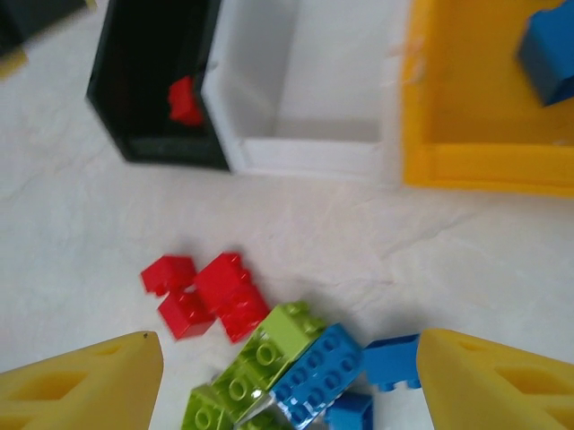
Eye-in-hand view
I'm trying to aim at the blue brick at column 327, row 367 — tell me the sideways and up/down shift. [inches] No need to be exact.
Roughly 1 in to the right and 4 in down.
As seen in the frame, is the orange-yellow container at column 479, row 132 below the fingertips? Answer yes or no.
No.
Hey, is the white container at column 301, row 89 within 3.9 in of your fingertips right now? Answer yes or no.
no
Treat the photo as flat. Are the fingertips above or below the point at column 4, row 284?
In the photo, the fingertips are below the point at column 4, row 284.
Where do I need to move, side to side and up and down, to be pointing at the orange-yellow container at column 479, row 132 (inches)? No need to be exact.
Move the gripper 5 in to the right and 1 in up.
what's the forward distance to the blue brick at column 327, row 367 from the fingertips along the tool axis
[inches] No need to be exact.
Roughly 3 in.
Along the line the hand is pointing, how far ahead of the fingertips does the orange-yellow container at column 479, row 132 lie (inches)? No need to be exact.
Close to 6 in.
